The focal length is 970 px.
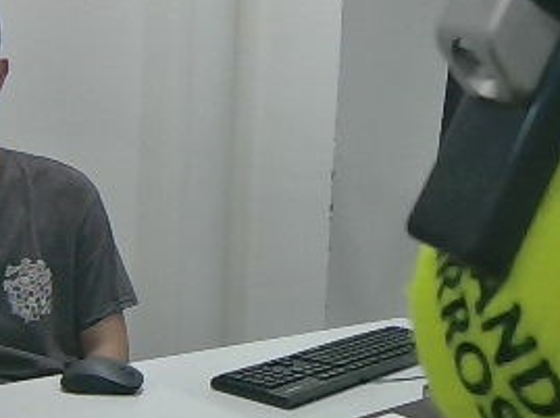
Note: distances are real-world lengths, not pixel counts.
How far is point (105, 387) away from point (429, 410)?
471mm

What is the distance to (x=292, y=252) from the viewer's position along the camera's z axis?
2.512 metres

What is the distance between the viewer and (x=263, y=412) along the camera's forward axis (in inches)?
49.48

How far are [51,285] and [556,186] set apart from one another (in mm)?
1520

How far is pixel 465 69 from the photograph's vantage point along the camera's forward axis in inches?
5.76

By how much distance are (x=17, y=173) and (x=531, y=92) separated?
5.081 ft

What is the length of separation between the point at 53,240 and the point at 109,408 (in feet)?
1.428

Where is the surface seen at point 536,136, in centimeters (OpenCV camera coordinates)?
(3.8, -1.1, 14.0)

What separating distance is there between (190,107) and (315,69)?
38.7cm

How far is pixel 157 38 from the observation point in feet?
8.792

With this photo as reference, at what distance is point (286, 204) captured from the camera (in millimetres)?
2526

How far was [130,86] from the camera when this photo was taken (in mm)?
2656

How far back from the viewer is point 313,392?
4.282 feet

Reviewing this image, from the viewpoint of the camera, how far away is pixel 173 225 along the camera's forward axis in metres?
2.694

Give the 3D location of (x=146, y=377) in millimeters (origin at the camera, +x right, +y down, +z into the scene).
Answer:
(-185, 238, 1416)

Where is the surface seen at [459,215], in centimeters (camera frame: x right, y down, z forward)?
(2.7, 0.1, 14.6)

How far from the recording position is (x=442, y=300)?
15.7cm

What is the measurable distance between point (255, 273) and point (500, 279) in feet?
8.122
